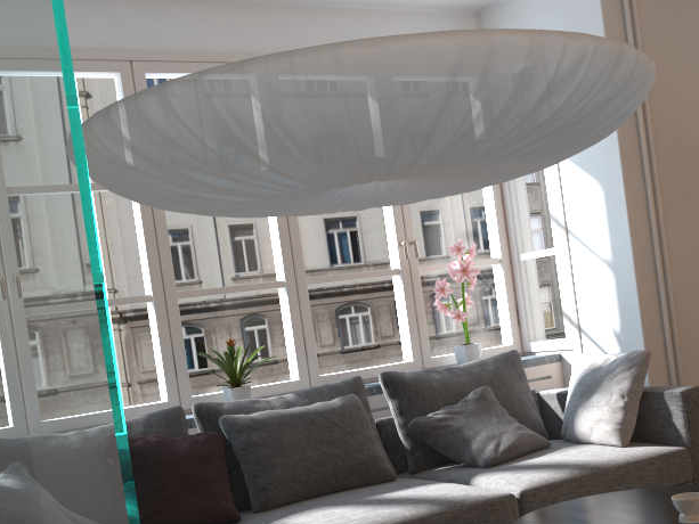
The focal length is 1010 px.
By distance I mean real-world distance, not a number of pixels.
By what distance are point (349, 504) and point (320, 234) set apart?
168 ft

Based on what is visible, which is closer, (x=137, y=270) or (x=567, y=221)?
(x=567, y=221)

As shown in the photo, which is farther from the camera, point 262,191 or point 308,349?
point 308,349

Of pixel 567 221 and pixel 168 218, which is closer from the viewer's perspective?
pixel 567 221

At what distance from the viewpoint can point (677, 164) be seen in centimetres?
520

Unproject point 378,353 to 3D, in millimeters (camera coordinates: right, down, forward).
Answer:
(1526, 4919, 53816)

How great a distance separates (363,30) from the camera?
18.0 ft

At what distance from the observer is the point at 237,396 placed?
4.65 meters

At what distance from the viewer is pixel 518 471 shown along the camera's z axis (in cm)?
405

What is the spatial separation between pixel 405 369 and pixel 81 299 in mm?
4622

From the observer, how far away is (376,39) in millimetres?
1934

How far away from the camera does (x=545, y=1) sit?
540 cm

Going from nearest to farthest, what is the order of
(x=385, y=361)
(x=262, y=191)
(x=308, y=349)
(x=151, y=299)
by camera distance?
(x=262, y=191) < (x=151, y=299) < (x=308, y=349) < (x=385, y=361)

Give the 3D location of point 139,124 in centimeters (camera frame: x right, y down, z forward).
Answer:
(-43, -28, 212)

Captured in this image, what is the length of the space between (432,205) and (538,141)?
172ft

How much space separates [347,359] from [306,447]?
50.0m

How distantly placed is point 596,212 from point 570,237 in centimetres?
24

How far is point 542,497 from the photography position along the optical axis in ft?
12.5

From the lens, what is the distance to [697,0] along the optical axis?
5.40 m

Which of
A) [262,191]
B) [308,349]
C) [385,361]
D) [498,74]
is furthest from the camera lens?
[385,361]

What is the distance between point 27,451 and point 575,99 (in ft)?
4.91

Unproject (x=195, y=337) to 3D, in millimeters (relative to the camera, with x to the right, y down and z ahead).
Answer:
(-8264, 4095, 54412)

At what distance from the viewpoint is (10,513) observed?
116 cm
